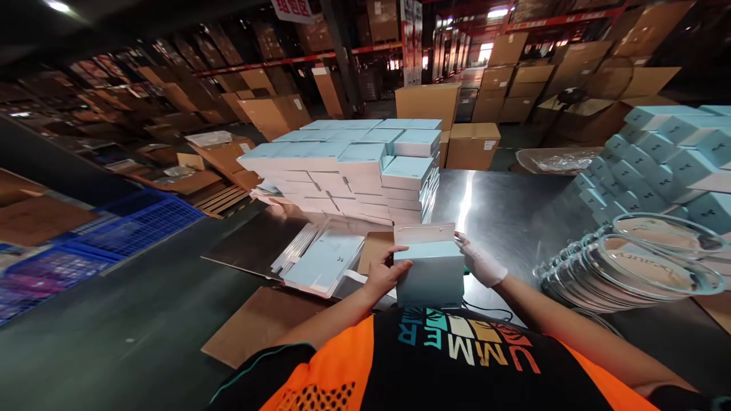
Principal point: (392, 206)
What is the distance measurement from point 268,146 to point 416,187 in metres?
0.682

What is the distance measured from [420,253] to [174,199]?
3022 mm

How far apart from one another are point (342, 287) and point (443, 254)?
1.895 ft

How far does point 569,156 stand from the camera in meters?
1.654

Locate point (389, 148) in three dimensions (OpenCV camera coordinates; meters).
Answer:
(-0.011, -0.293, 0.688)

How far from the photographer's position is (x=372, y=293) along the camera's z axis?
0.342 meters

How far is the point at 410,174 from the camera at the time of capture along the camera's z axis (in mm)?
578

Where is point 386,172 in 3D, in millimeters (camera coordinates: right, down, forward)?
(-21, -153, 610)

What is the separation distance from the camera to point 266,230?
1.306 metres

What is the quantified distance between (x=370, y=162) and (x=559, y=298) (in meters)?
0.811

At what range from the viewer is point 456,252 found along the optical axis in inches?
13.90

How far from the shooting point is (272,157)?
2.134ft

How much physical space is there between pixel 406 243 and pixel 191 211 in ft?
10.327

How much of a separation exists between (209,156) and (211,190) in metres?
1.031

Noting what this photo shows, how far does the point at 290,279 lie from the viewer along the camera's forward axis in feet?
2.311

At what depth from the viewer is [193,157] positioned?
7.850ft

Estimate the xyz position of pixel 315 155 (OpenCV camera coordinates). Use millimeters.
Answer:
(-264, -234, 623)

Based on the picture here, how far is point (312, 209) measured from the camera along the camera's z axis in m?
1.020

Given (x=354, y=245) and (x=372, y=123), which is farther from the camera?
(x=372, y=123)
